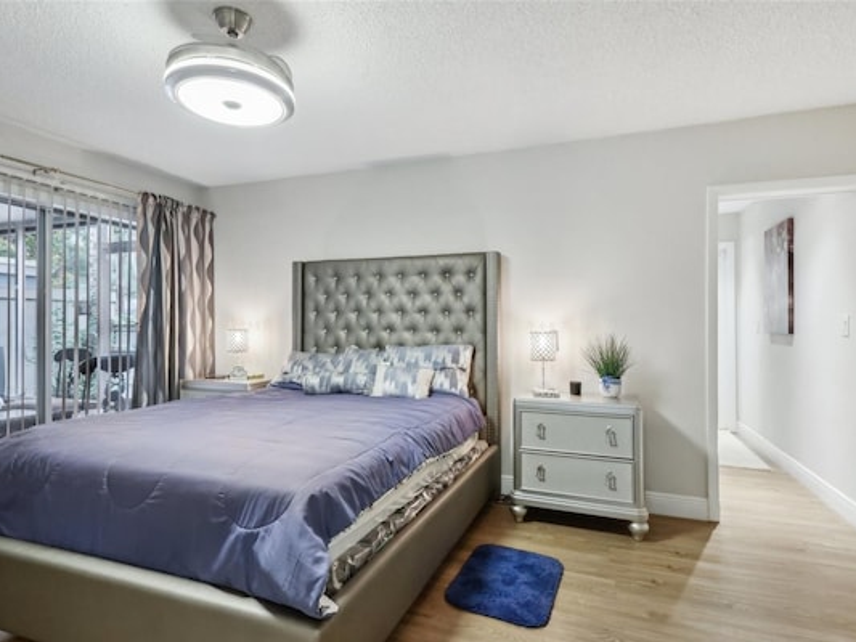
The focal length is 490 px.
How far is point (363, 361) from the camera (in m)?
3.35
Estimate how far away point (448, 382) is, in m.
3.11
